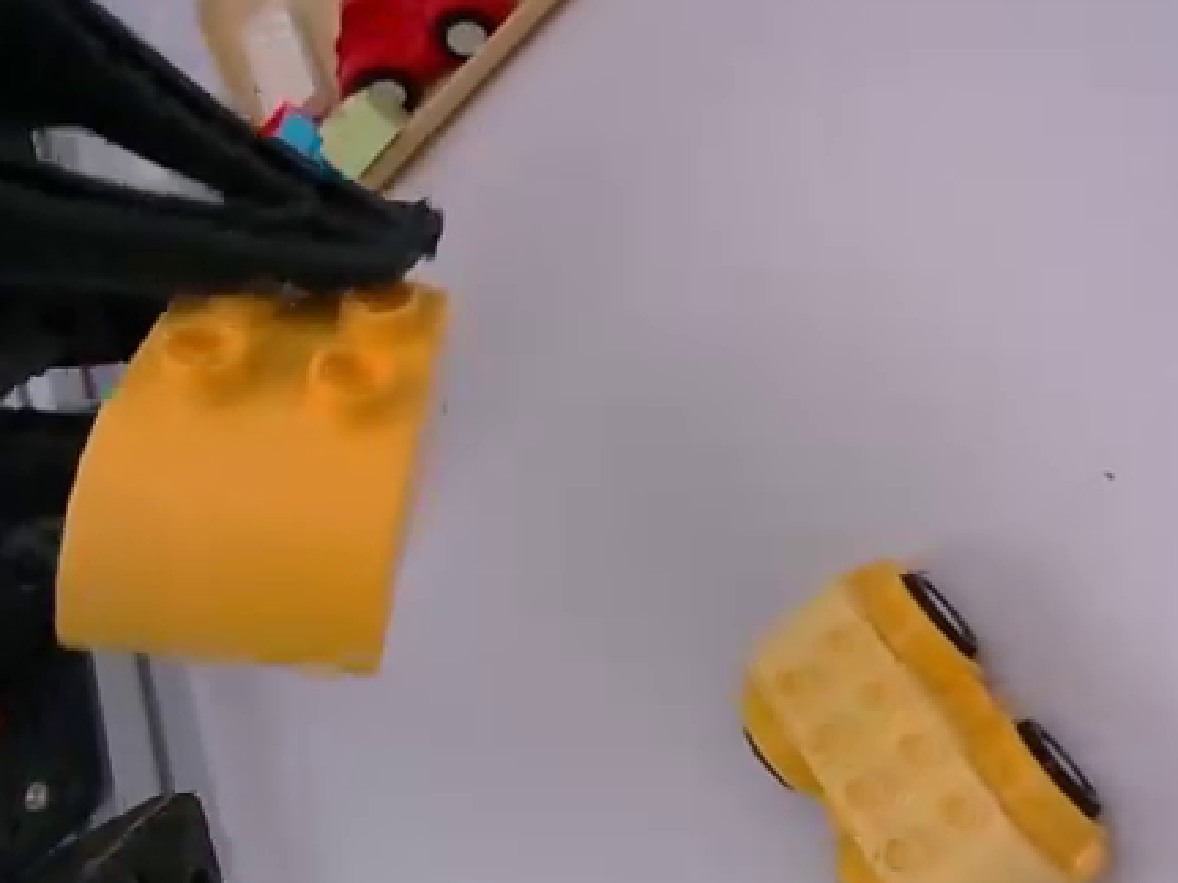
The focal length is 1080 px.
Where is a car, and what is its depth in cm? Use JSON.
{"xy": [968, 832], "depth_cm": 23.4}
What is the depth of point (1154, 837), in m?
0.25
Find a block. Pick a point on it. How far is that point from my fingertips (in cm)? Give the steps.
Where the fingertips would meet: pixel (746, 848), depth: about 9.5 cm
Block: pixel (247, 477), depth: about 11.2 cm
Ahead = object depth - fingertip depth = 11.2 - 9.5 = 1.7 cm
Right of the fingertips: about -5.2 cm
Down from the fingertips: about -3.3 cm
Straight-line distance = sqrt(ahead^2 + right^2 + down^2) = sqrt(1.7^2 + (-5.2)^2 + (-3.3)^2) = 6.4 cm
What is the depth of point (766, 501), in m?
0.33
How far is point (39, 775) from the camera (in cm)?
38.6
